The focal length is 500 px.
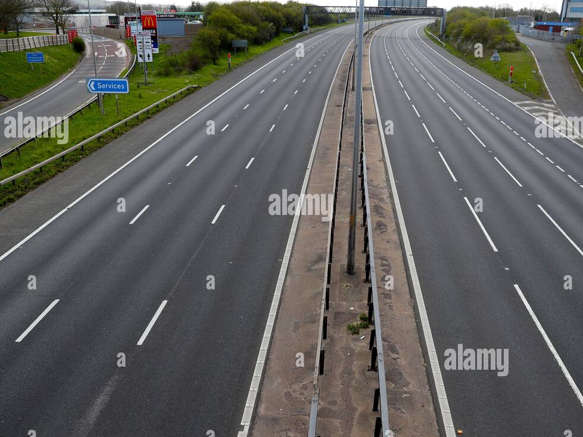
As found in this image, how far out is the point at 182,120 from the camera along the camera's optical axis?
34514 millimetres

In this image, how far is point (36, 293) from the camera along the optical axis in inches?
548

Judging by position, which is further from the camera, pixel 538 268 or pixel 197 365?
pixel 538 268

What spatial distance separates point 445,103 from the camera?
40446mm

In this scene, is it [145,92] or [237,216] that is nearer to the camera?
[237,216]

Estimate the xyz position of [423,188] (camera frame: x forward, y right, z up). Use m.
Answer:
(22.16, 5.83, 1.33)

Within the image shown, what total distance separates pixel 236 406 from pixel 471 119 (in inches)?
1221

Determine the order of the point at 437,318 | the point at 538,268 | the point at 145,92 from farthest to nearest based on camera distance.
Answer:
the point at 145,92
the point at 538,268
the point at 437,318

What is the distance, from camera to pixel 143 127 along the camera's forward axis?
32.7 meters

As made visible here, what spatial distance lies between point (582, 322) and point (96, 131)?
27375 mm

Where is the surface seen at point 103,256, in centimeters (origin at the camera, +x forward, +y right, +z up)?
(1603, -598, -123)

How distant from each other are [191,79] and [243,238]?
118 ft

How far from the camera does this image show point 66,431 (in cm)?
928

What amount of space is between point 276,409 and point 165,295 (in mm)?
5440

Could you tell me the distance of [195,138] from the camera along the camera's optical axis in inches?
1185

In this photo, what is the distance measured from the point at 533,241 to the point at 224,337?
1149cm

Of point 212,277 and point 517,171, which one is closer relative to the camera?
point 212,277

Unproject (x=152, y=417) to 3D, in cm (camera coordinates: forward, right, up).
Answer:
(969, -269, -386)

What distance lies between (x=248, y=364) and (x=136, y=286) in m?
4.85

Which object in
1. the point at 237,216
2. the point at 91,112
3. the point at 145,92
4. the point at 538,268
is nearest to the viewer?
the point at 538,268

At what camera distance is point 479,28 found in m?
69.3

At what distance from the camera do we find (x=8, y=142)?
31.0 m

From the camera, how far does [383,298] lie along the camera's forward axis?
45.3ft
